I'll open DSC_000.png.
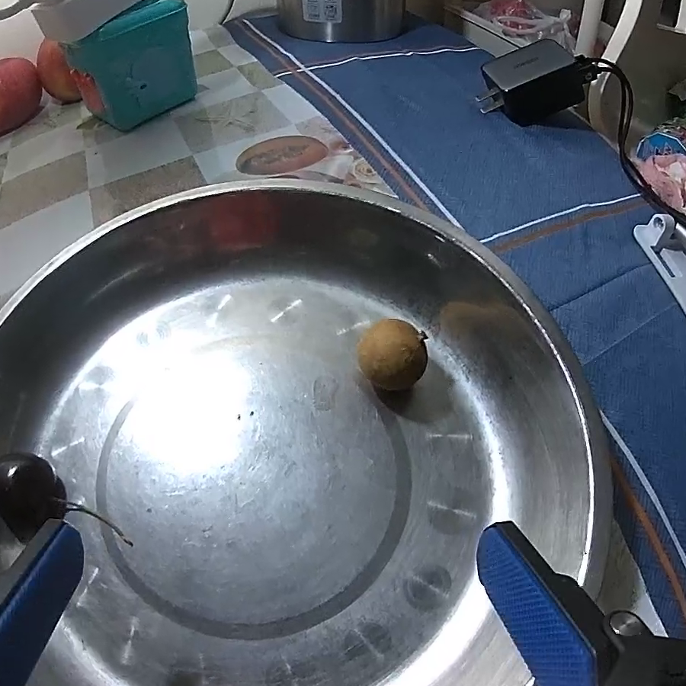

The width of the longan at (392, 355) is 2.5 cm.
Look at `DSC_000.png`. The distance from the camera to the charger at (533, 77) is 22.3 cm.
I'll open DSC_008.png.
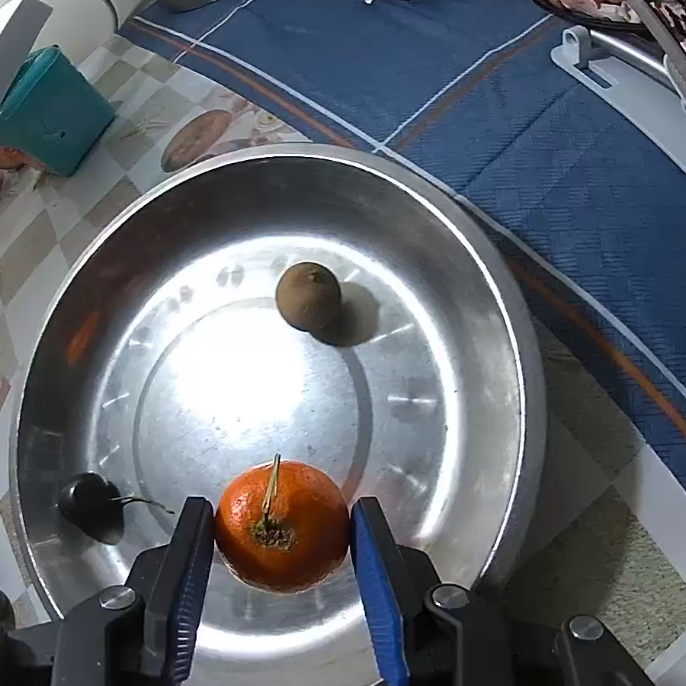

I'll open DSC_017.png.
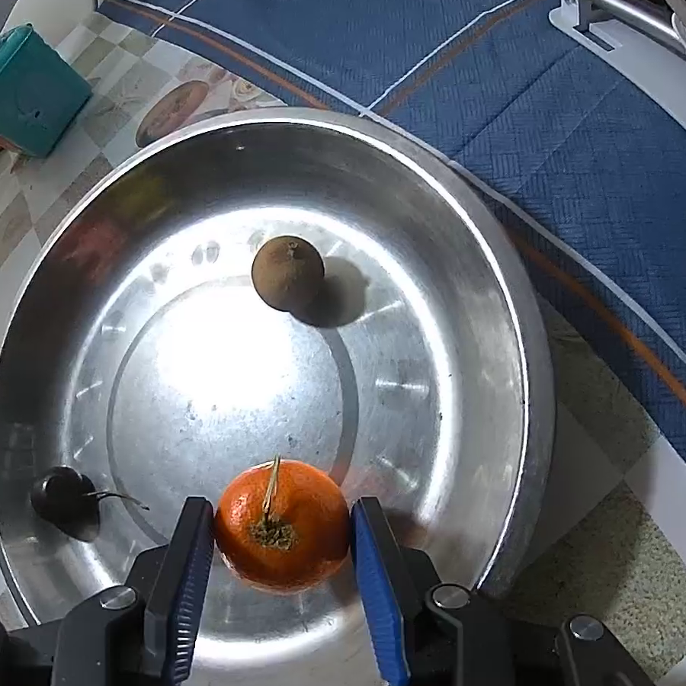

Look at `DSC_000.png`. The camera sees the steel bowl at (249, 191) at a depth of 18.6 cm.
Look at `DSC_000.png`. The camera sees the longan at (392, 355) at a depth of 15.4 cm.
